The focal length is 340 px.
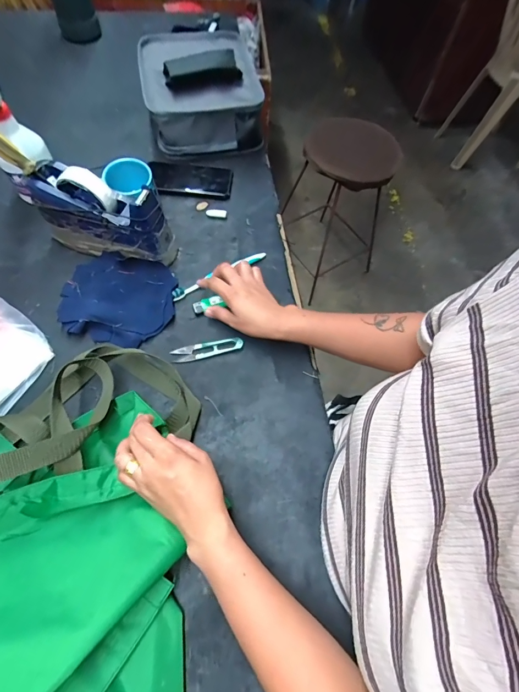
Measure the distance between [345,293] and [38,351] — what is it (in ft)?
4.258

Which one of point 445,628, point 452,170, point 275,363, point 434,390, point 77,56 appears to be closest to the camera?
point 445,628

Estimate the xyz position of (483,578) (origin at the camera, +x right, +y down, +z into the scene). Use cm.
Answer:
(11.7, 12.1, 18.0)

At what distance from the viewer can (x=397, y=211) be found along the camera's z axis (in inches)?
69.89

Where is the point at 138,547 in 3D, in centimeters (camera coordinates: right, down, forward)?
(-12.3, 20.5, 35.1)

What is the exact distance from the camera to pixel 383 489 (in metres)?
0.250

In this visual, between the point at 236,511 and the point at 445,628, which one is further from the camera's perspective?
the point at 236,511

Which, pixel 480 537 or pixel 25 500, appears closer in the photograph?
pixel 480 537

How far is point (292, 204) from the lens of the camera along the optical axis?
67.59 inches

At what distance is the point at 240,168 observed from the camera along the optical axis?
2.209 feet

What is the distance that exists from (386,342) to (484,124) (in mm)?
1955

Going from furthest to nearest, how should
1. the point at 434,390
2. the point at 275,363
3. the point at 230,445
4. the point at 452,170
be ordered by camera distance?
the point at 452,170 > the point at 275,363 > the point at 230,445 > the point at 434,390

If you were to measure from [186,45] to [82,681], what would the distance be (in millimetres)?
997

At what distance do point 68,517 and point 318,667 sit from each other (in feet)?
0.928

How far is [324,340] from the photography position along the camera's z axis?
0.455 m

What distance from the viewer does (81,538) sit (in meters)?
0.362

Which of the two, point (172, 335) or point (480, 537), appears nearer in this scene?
point (480, 537)

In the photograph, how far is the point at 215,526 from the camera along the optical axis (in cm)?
33.1

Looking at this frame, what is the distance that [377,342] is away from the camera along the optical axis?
0.431 meters

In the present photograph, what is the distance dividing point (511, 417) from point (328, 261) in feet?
4.833

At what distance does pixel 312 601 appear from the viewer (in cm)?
36.8

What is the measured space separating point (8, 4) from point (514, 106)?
2224 millimetres

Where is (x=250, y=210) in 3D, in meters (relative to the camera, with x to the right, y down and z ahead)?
(-0.016, -0.247, 0.630)
